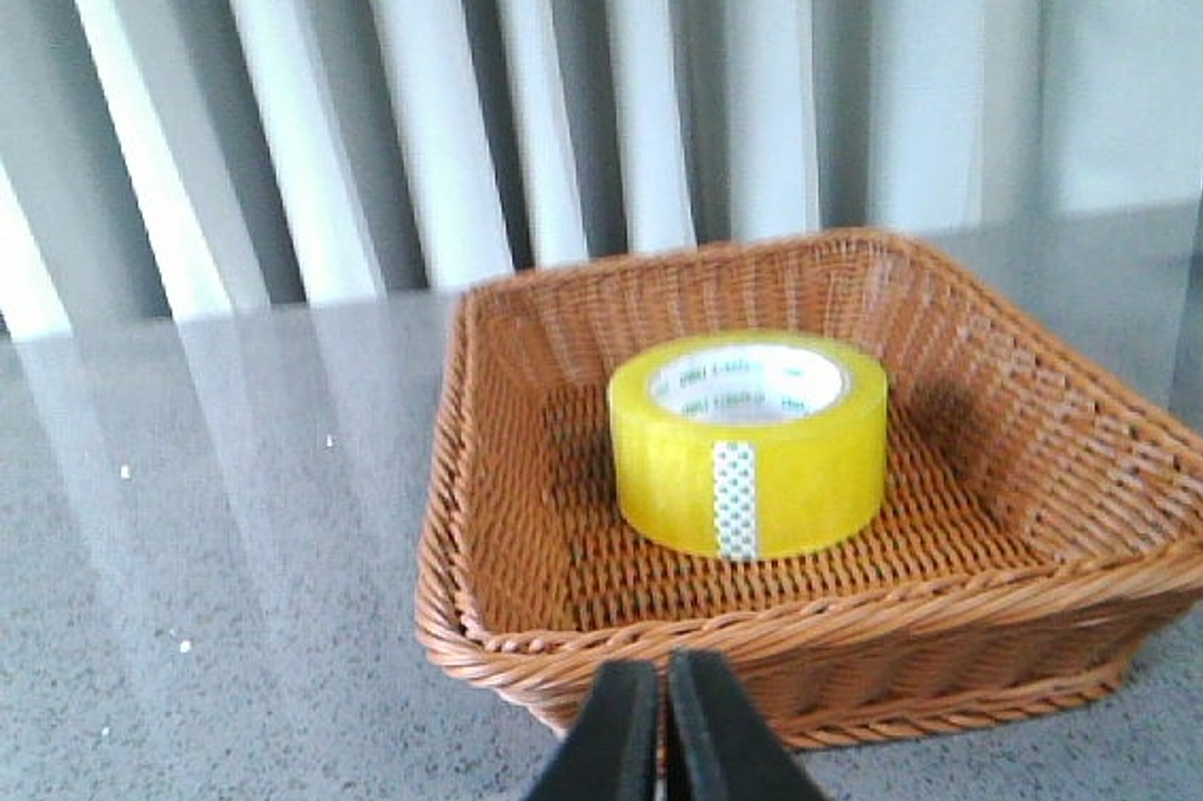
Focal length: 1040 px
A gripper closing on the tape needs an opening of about 10.3 cm.
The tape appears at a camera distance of 36.7 cm.
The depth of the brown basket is 37.1 cm.
